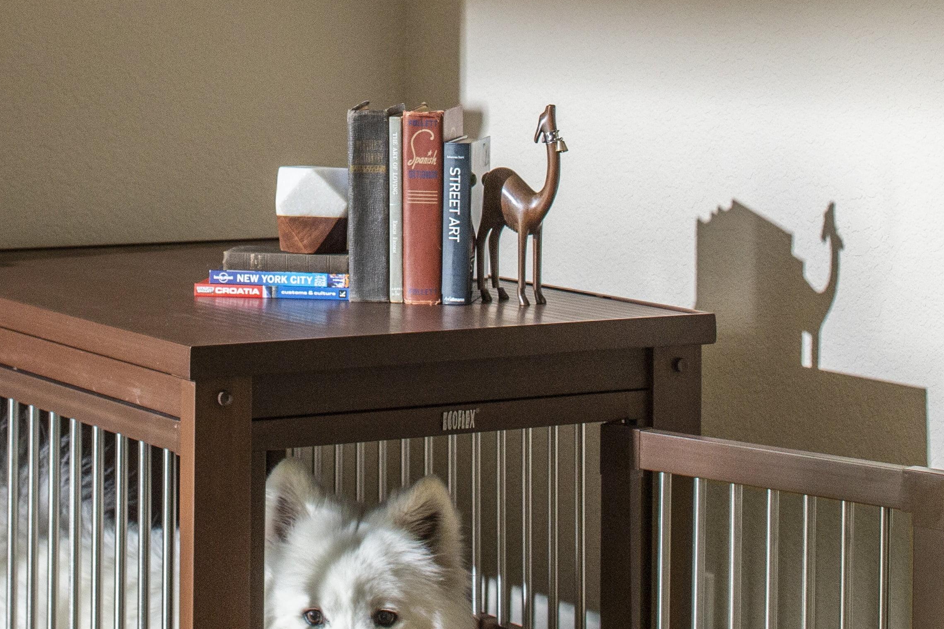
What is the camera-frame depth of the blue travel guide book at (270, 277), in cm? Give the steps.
Opposite edges: (208, 275), (349, 281)
Actual size across the line of sight ≈ 16.2 cm
Size in the image = sqrt((349 - 208)^2 + (281 - 275)^2) = 141 px
Focal length ≈ 1690 px
Depth = focal length * actual size / size in the image = 1690 * 16.2 / 141 = 194.2 cm
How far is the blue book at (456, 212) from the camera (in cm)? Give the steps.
Opposite edges: (458, 139), (457, 304)
Actual size across the line of sight ≈ 18.4 cm
Size in the image = sqrt((458 - 457)^2 + (304 - 139)^2) = 165 px
Depth = focal length * actual size / size in the image = 1690 * 18.4 / 165 = 188.5 cm
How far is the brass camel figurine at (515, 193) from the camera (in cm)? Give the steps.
Opposite edges: (550, 105), (522, 304)
Actual size across the line of sight ≈ 23.2 cm
Size in the image = sqrt((550 - 522)^2 + (304 - 105)^2) = 201 px
Depth = focal length * actual size / size in the image = 1690 * 23.2 / 201 = 195.1 cm
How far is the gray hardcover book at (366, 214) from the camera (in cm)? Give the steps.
Opposite edges: (368, 103), (368, 300)
Actual size across the line of sight ≈ 22.2 cm
Size in the image = 300 - 103 = 197 px
Depth = focal length * actual size / size in the image = 1690 * 22.2 / 197 = 190.4 cm
